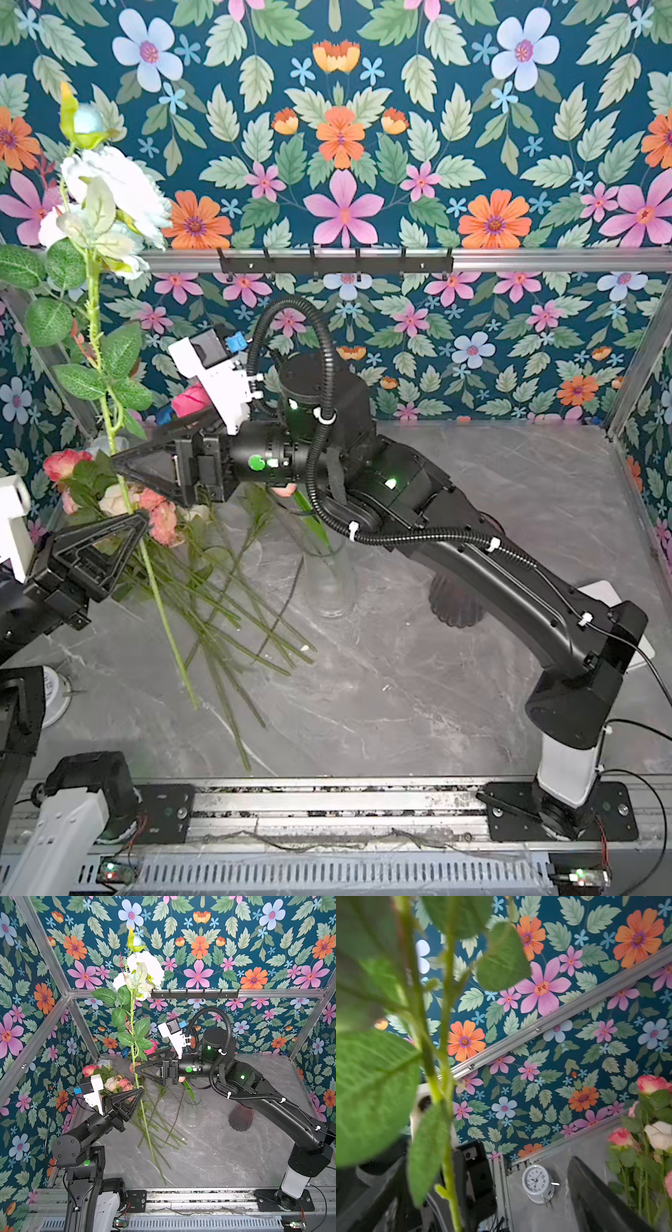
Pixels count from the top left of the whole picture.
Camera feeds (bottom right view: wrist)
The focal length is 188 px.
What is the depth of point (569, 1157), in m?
0.590
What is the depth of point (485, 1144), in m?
0.700
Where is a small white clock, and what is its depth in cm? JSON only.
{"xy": [537, 1182], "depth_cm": 53.9}
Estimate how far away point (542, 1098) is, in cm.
63.2
